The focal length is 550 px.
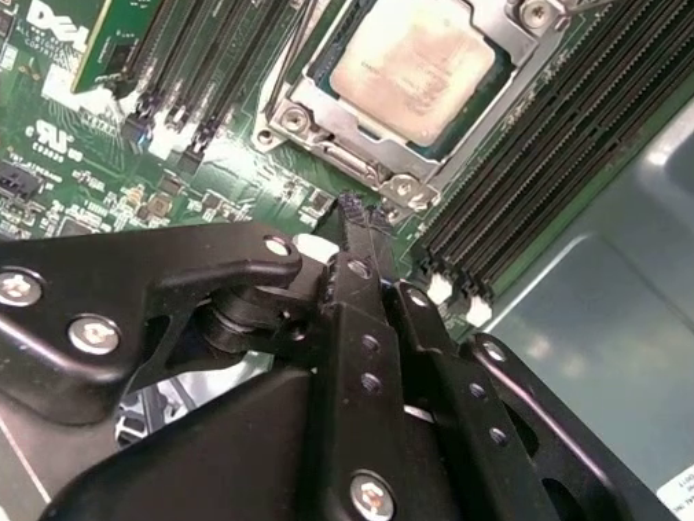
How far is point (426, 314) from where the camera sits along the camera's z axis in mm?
128

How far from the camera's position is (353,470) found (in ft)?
0.21

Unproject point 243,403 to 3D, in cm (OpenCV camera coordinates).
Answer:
(-1.4, 2.0, 7.4)

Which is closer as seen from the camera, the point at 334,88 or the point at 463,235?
the point at 334,88

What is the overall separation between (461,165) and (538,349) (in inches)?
2.91

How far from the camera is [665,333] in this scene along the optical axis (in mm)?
165

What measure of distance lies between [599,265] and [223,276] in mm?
152

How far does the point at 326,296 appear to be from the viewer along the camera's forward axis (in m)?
0.11

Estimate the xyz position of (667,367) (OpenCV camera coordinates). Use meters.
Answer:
(0.091, 0.031, 0.159)

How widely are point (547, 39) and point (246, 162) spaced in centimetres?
10.9

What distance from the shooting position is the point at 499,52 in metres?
0.18

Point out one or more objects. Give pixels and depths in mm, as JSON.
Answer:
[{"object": "cpu cover", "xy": [536, 37], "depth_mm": 178}]

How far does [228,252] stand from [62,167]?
125mm

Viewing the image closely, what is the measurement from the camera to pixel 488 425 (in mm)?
88

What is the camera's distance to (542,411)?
4.30 inches

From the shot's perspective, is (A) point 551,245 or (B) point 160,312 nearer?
(B) point 160,312

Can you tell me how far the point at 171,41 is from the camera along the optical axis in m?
0.17

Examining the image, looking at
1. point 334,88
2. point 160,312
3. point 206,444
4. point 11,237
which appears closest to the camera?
point 206,444
